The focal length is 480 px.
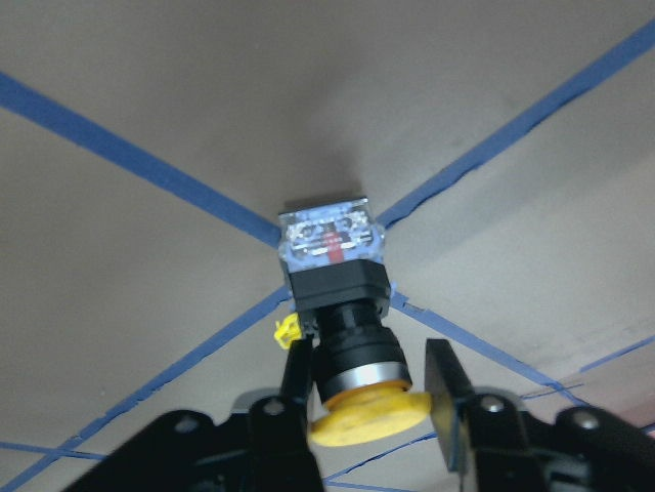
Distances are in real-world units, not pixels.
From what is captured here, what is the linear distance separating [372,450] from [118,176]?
1.174 feet

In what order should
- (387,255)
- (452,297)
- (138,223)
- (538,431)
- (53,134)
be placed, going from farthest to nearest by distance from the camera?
1. (452,297)
2. (387,255)
3. (138,223)
4. (53,134)
5. (538,431)

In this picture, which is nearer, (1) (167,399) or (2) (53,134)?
(2) (53,134)

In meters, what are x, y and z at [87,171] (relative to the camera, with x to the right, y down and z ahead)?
(-0.082, -0.024, 0.158)

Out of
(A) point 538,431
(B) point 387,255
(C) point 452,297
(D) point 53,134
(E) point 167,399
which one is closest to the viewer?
(A) point 538,431

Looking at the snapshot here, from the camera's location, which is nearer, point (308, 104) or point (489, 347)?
point (308, 104)

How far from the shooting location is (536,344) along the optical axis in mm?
315

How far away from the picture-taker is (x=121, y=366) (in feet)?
0.835

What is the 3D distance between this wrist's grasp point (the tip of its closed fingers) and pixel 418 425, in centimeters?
27.2

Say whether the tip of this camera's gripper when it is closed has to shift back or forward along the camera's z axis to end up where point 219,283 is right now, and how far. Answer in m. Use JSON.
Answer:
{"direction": "forward", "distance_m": 0.054}

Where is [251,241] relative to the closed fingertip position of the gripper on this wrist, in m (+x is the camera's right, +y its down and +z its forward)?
(-0.046, -0.040, 0.037)

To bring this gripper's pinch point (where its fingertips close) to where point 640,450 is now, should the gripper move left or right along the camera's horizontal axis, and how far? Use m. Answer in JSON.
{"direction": "right", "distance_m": 0.047}

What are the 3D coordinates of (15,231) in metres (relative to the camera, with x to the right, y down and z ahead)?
(-0.116, -0.005, 0.172)

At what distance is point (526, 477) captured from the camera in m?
0.078

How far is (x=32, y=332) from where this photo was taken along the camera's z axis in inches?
8.65

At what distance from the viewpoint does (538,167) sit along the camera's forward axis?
0.619ft

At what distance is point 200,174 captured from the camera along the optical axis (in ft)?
0.544

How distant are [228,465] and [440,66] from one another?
12.5cm

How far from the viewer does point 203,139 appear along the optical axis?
0.510 feet

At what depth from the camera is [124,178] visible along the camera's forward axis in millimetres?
162

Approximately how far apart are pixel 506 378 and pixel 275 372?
0.175 meters

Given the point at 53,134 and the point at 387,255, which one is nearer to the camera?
the point at 53,134

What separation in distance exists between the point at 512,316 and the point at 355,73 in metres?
0.190

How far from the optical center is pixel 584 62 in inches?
6.10

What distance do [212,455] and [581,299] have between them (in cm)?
24.5

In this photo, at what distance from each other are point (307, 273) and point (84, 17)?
93 millimetres

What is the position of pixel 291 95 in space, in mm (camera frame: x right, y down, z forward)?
(-14, -46, 148)
